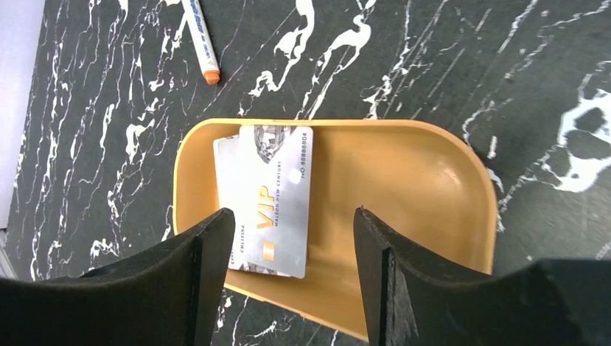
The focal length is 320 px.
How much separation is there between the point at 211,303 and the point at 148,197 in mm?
232

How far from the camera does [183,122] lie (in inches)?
10.90

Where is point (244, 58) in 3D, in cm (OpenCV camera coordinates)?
(-4.5, -8.5, 23.8)

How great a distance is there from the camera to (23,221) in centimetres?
48.7

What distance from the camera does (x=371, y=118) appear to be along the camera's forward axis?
0.187m

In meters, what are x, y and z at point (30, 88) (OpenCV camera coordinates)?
(-0.389, -0.120, 0.452)

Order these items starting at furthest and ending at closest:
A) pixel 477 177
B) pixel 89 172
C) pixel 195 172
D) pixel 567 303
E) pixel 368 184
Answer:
pixel 89 172 → pixel 195 172 → pixel 368 184 → pixel 477 177 → pixel 567 303

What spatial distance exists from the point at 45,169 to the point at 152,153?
0.252m

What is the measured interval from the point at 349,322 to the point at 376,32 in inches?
6.28

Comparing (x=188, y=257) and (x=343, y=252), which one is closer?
(x=188, y=257)

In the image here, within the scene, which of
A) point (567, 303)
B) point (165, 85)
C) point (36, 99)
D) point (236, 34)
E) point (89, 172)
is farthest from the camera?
point (36, 99)

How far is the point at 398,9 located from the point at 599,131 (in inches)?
4.42

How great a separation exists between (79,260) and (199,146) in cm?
30.0

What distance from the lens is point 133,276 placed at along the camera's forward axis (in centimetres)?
6.9

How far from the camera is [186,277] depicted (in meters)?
0.087

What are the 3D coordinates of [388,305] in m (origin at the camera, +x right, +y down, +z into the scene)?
(0.023, 0.036, 0.086)

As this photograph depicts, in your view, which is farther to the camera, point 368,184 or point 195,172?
point 195,172

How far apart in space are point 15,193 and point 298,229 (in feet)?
1.807

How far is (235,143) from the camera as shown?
0.680 ft

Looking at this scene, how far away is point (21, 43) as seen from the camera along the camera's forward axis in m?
0.451

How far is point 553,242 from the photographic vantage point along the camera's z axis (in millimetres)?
143

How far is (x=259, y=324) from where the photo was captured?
23.9 cm

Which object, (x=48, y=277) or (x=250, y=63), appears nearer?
(x=250, y=63)
